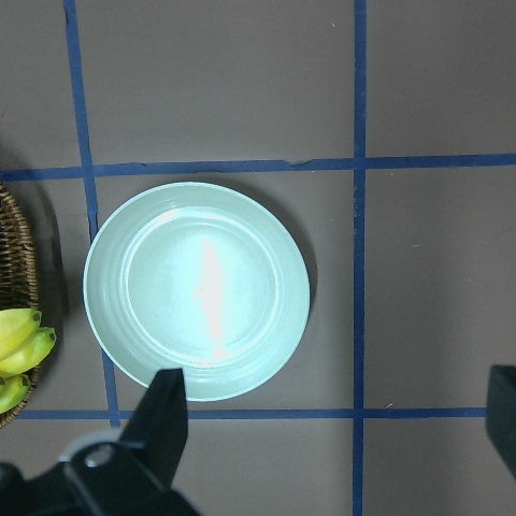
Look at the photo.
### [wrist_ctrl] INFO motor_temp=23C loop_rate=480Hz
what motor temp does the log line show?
The log shows a motor temp of 23 C.

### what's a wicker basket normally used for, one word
Storage

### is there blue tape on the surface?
Yes, blue tape runs across it in a grid.

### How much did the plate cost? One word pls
Unknown

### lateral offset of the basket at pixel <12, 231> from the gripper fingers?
Left 27.3 cm

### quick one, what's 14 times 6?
It's 84

